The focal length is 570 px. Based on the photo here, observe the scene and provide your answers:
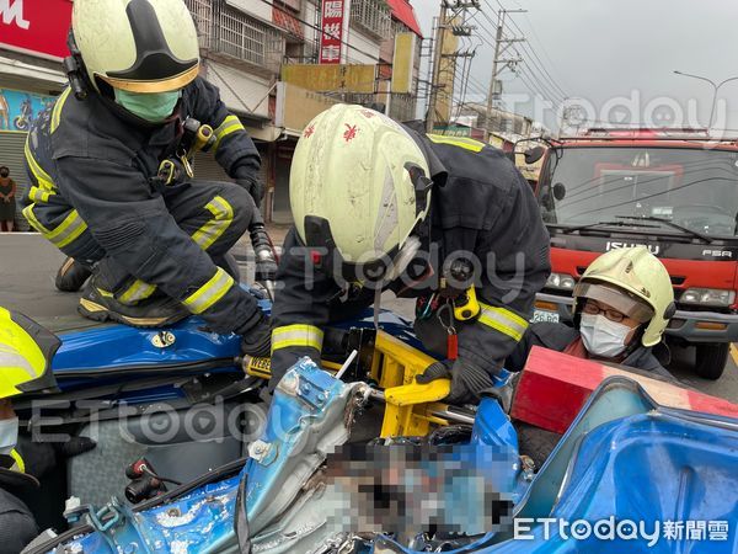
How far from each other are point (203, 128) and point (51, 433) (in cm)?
135

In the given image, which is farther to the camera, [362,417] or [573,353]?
[573,353]

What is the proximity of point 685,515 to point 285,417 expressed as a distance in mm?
759

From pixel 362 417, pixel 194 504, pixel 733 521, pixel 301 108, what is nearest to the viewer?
pixel 733 521

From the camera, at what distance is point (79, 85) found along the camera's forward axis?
1.89 m

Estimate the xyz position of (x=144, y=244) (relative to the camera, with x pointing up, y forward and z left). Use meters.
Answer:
(0.11, 1.93, 0.76)

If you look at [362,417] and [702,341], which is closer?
[362,417]

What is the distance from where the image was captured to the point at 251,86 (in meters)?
16.4

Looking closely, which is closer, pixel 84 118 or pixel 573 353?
pixel 84 118

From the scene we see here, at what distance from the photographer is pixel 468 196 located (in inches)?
75.6

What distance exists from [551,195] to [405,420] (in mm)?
3971

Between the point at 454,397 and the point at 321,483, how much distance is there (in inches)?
24.8

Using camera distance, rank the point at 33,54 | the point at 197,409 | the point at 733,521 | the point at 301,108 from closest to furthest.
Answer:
the point at 733,521 → the point at 197,409 → the point at 33,54 → the point at 301,108

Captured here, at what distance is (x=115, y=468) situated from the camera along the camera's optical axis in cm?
200

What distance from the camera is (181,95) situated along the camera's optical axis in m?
2.16

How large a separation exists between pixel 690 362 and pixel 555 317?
6.01 ft

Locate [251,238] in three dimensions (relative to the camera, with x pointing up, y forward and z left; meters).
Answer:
(0.18, 2.68, 0.55)

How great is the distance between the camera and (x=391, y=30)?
25984 millimetres

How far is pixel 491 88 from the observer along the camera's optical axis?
90.7 feet

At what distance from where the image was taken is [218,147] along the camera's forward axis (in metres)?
2.74

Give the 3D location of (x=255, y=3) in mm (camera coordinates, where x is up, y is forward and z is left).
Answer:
(7842, 16281, 3260)

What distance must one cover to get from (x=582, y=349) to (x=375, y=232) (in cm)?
130

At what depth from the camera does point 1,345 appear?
159 centimetres
